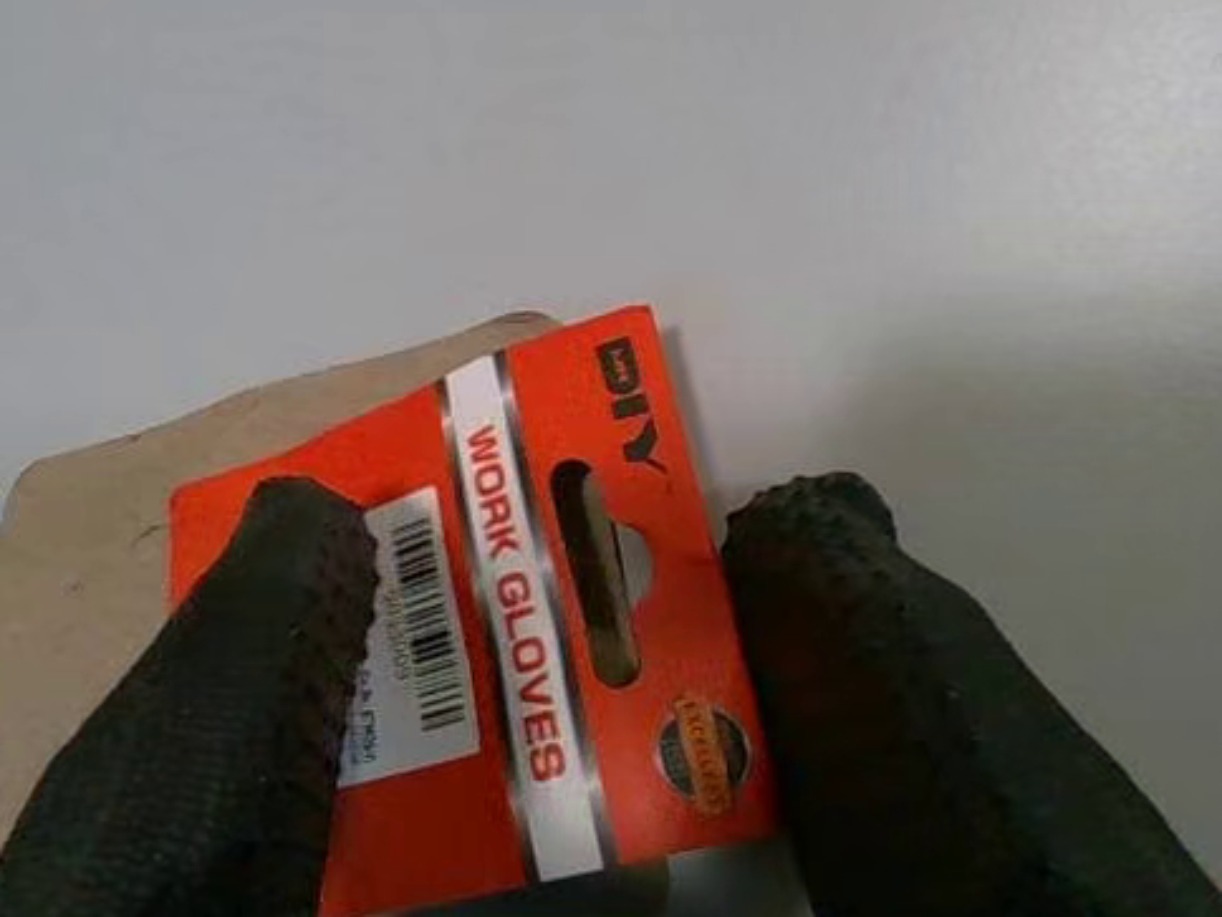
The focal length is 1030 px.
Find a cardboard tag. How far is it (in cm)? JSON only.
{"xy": [554, 728], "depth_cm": 9.7}
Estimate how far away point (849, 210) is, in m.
0.120
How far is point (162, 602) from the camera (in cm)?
12.5
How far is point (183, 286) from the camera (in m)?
0.150
